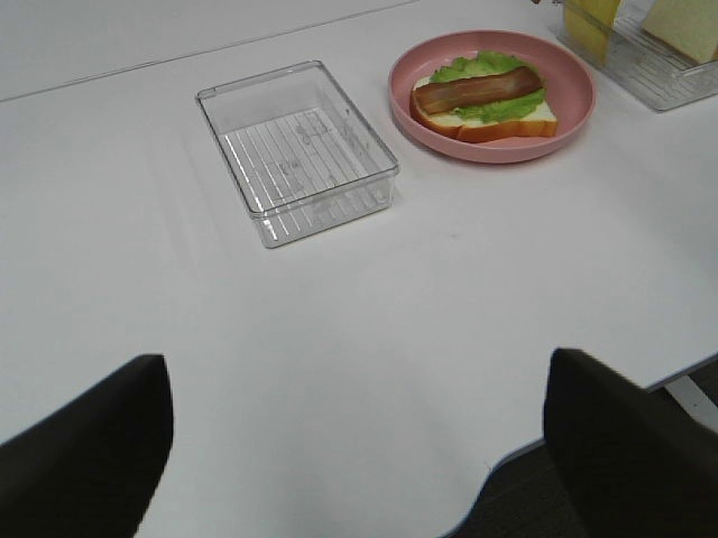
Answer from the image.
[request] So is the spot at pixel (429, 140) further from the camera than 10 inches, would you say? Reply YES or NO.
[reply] YES
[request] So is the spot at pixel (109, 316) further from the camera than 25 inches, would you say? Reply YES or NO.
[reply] NO
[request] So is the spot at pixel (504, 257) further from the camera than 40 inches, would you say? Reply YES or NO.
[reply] NO
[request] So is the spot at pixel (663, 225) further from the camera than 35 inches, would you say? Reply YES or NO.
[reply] NO
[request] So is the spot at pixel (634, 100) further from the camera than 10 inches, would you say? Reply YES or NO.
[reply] YES
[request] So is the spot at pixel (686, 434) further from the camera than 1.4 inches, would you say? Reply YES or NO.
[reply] YES
